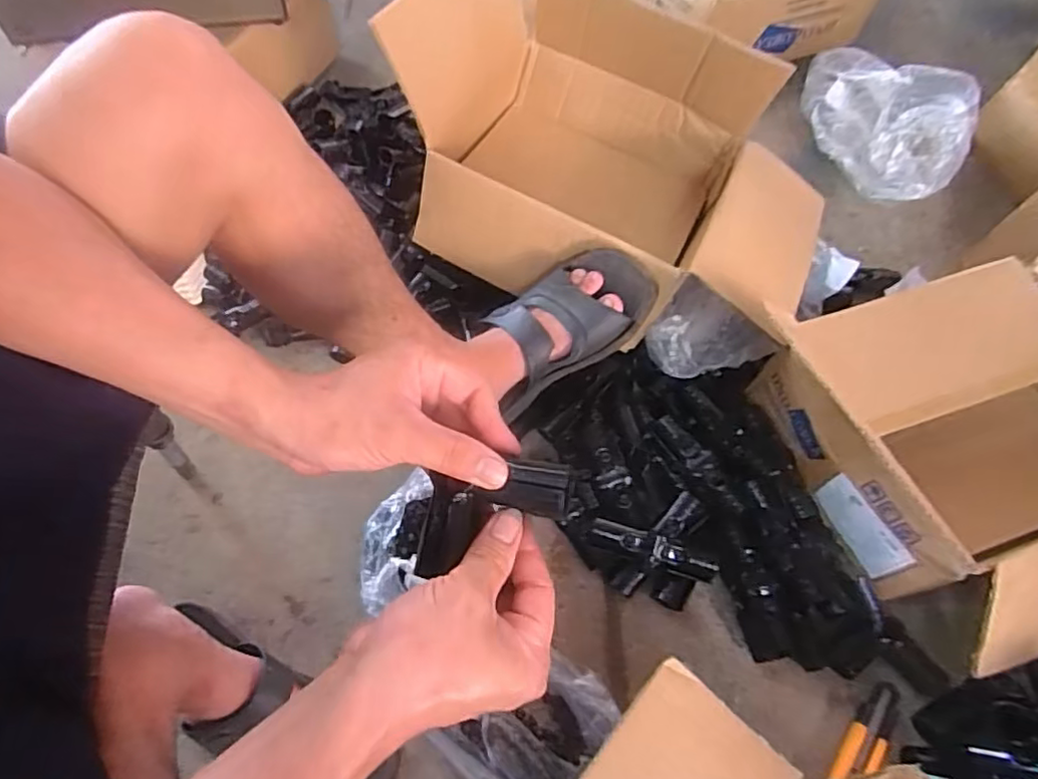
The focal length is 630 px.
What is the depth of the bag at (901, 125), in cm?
89.4
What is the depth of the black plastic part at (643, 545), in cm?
65.5
